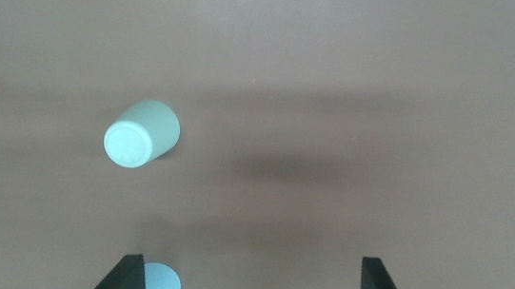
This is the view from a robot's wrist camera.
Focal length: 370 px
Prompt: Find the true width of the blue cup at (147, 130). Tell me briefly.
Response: The span of the blue cup at (147, 130) from edge to edge is 6.7 cm.

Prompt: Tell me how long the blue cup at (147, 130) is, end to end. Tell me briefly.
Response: The true length of the blue cup at (147, 130), not its pixel size, is 9.8 cm.

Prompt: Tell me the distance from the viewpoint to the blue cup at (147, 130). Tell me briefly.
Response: In this image, the depth of the blue cup at (147, 130) is roughly 41.8 cm.

